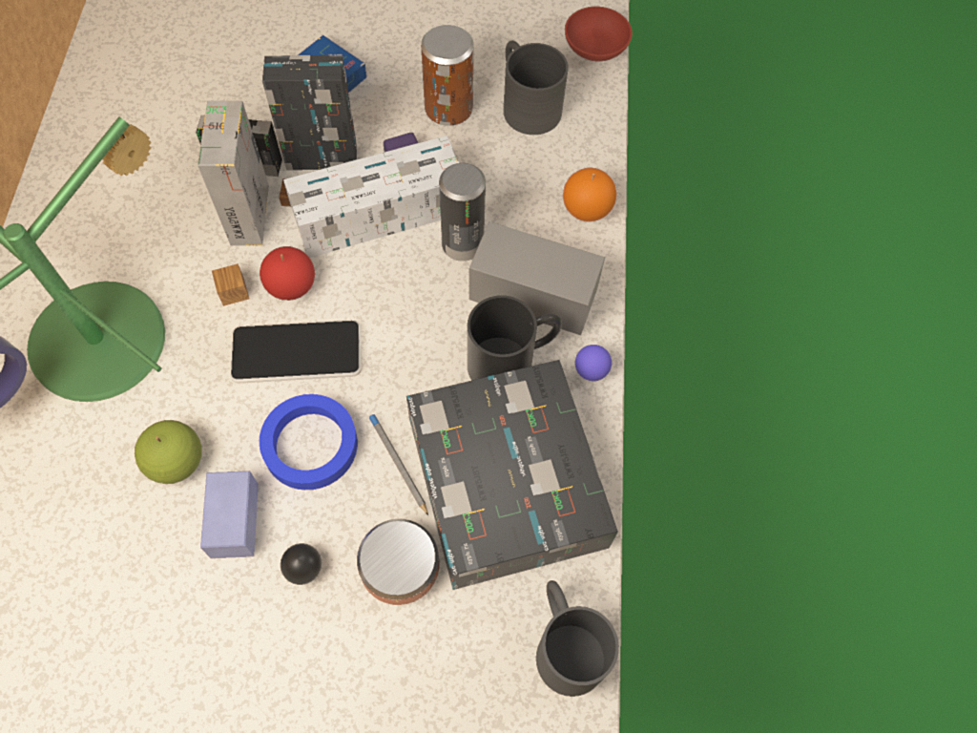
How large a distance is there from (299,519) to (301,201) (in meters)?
0.376

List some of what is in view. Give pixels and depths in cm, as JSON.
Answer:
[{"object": "ball", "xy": [301, 564], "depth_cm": 94.7}]

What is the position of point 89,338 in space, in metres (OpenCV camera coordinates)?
(-0.459, -0.032, 1.068)

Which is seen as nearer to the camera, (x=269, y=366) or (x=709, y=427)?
(x=269, y=366)

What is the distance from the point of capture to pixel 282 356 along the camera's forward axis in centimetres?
108.7

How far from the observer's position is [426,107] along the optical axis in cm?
124.3

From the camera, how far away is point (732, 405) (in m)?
2.017

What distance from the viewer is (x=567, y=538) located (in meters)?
0.941

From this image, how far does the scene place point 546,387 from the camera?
101.4 cm

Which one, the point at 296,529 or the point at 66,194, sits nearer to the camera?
the point at 66,194

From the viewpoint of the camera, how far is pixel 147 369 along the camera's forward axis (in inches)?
42.24

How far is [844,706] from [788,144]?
1.337 m

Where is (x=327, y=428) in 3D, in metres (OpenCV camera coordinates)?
(-0.183, 0.070, 1.058)

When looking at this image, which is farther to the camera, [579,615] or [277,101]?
[277,101]

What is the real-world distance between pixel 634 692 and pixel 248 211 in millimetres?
1174

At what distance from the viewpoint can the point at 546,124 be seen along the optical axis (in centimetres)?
123.6

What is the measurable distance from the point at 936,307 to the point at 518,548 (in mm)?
1595

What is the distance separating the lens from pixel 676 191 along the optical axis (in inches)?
89.14
